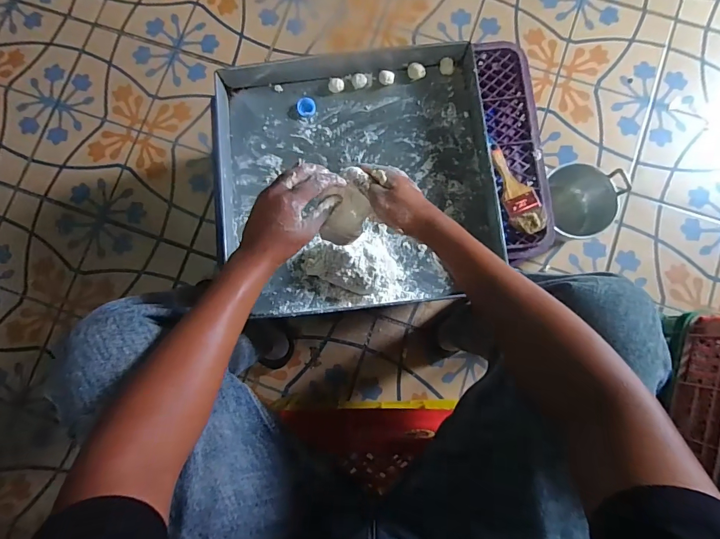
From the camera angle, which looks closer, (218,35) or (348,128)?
(348,128)

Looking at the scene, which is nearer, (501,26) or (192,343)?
(192,343)

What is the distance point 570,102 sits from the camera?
1.026 m

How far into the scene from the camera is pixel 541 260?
37.81 inches

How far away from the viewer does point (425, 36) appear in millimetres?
1038

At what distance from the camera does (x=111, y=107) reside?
1025 millimetres

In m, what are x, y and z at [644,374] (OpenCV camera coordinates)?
(0.280, 0.104, 0.383)

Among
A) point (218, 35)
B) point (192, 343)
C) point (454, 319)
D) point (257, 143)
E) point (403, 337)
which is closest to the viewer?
point (192, 343)

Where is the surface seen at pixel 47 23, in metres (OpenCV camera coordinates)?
(-0.849, -0.668, 1.056)

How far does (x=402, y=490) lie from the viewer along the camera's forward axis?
1.583 feet

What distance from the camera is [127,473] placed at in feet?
1.022

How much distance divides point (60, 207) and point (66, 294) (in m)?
0.223

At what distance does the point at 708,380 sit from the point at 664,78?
79.6cm

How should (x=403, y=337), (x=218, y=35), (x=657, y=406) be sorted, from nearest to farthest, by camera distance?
(x=657, y=406), (x=403, y=337), (x=218, y=35)

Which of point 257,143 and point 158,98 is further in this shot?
point 158,98

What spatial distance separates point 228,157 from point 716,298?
1159 mm

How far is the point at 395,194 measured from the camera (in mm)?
461

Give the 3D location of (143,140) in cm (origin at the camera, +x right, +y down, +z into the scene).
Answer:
(-56.1, -33.6, 100.9)

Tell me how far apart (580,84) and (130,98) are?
1.189 metres

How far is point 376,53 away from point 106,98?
772 mm

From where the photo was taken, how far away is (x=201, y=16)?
3.426ft

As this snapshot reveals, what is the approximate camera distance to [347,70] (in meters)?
0.720

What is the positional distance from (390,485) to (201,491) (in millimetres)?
223
